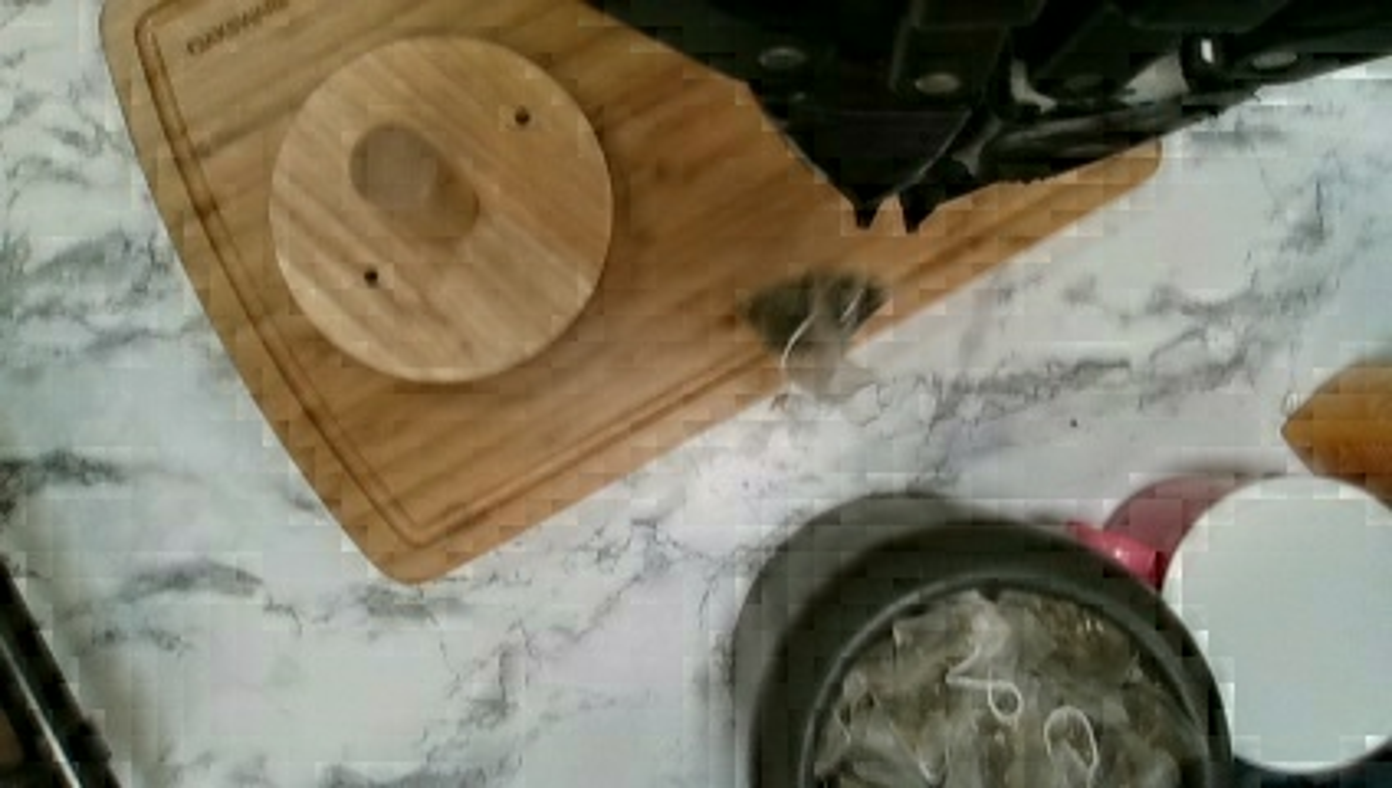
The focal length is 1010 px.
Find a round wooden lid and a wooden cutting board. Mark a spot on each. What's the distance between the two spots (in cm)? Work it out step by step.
Round wooden lid: pixel (441, 195), depth ~ 37.3 cm
Wooden cutting board: pixel (441, 467), depth ~ 44.6 cm
Difference in the image plane ~ 10.8 cm
Depth difference = 44.6 - 37.3 = 7.3 cm
Straight-line distance = sqrt(difference in the image plane**2 + depth difference**2) = sqrt(10.8**2 + 7.3**2) = 13.0 cm
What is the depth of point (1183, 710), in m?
0.325
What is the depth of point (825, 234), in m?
0.458
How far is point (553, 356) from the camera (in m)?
0.449
